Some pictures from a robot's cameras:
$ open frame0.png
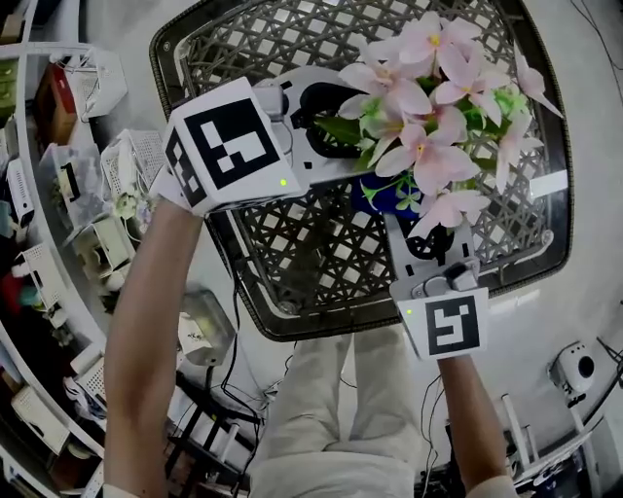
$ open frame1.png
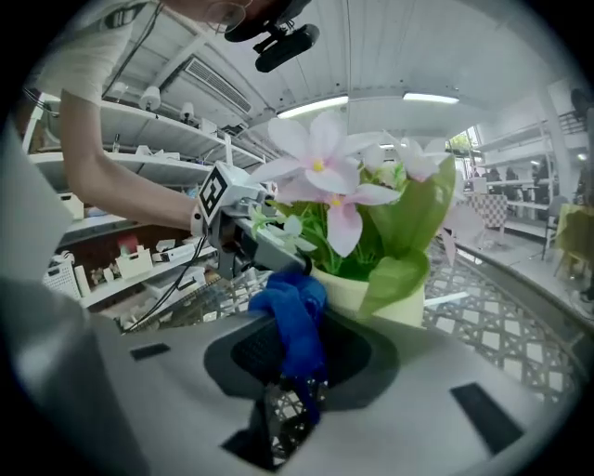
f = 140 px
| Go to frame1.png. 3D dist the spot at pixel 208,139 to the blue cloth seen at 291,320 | 201.0 centimeters |
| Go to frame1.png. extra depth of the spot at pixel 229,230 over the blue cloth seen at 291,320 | 7.9 centimeters |
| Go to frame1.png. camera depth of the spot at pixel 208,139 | 128.0 centimeters |
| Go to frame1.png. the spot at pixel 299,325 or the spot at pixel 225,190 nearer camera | the spot at pixel 299,325 |
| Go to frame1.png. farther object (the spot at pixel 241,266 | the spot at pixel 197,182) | the spot at pixel 197,182 |
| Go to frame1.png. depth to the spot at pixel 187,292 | 80.7 centimeters |
